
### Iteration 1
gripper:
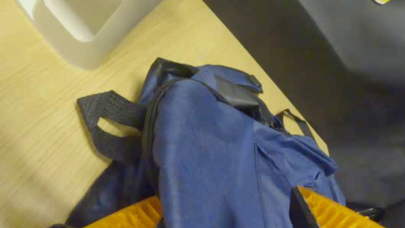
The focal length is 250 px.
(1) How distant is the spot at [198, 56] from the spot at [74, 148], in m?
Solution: Roughly 0.272 meters
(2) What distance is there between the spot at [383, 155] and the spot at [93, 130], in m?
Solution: Roughly 0.760 meters

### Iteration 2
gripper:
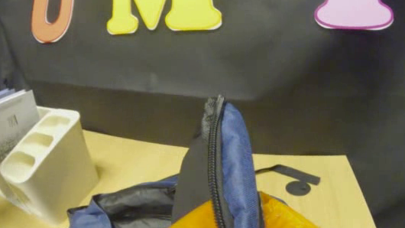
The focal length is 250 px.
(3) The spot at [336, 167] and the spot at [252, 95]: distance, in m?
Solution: Roughly 0.280 meters
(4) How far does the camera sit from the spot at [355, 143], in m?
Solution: Roughly 0.505 meters
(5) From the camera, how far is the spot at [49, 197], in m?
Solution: Roughly 0.356 meters

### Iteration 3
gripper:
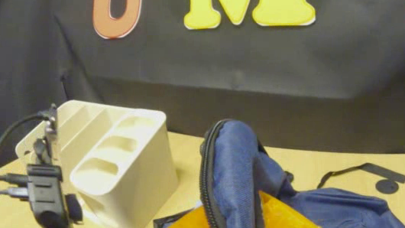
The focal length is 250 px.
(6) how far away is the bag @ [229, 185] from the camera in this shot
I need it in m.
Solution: Roughly 0.127 meters
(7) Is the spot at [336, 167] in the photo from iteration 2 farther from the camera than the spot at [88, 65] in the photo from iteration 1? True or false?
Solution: True
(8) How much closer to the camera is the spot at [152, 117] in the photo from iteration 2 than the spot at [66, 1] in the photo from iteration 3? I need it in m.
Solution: 0.249 meters
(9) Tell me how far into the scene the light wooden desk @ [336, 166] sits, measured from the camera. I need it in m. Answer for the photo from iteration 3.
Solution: Roughly 0.507 meters
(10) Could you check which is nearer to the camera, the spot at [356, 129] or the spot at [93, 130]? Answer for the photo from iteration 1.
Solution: The spot at [93, 130]
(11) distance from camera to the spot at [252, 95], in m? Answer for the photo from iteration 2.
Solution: Roughly 0.534 meters
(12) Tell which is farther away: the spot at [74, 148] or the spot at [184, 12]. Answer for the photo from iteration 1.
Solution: The spot at [184, 12]
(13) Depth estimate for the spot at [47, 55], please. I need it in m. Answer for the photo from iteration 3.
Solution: Roughly 1.017 meters
